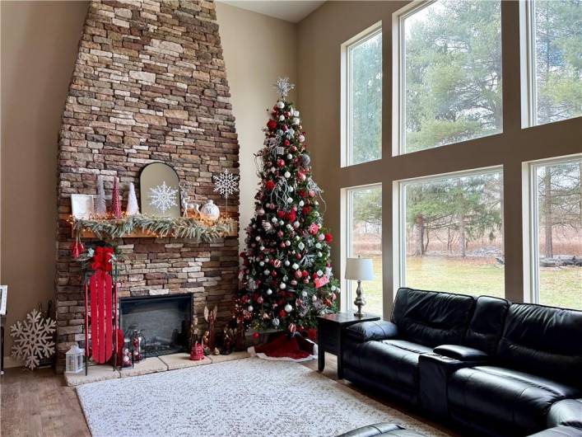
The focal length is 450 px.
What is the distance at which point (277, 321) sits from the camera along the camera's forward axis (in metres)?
5.23

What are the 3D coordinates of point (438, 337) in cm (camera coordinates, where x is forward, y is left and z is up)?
(402, -131, -106)

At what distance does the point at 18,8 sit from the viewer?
5195 millimetres

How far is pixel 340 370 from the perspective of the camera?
446 cm

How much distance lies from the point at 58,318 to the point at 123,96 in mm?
2608

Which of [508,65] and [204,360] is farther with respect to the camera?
[204,360]

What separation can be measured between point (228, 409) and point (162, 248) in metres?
2.32

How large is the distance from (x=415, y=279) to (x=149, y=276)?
310 cm

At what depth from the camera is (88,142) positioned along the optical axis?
16.7 feet

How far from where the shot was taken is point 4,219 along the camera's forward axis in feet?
16.6

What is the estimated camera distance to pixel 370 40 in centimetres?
587

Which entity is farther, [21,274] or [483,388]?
[21,274]

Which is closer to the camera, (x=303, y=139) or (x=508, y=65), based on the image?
(x=508, y=65)

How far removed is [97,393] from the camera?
4148 mm

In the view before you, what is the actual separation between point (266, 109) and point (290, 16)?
1.49 meters

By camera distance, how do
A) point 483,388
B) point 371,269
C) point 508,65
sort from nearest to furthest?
point 483,388 → point 508,65 → point 371,269

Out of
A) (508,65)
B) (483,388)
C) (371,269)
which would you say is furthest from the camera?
(371,269)

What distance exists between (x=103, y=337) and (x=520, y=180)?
14.2ft

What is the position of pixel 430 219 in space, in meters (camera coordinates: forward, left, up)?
(4.93, -1.53, -0.01)

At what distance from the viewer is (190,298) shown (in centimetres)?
567

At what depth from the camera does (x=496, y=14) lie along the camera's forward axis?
429 centimetres

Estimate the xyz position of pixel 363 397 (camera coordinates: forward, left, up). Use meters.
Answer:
(4.02, -0.64, -1.58)

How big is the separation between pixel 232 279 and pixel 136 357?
151 cm
